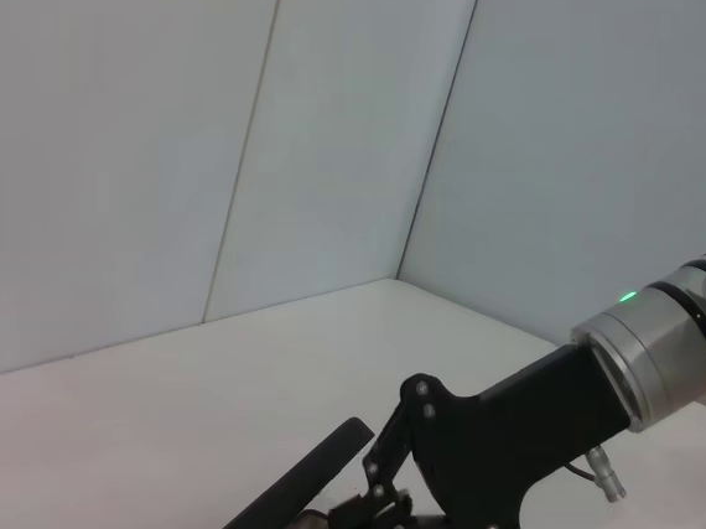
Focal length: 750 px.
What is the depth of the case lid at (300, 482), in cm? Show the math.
True size ≈ 1.6 cm
Edges: (289, 469), (313, 497)
Size in the image = √((313 − 289)² + (497 − 469)²) = 37 px
Depth = focal length × true size ÷ size in the image = 750 × 1.6 ÷ 37 = 32.4 cm
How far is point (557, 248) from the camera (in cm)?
91.9
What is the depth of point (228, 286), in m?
0.69
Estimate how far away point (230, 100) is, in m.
0.60
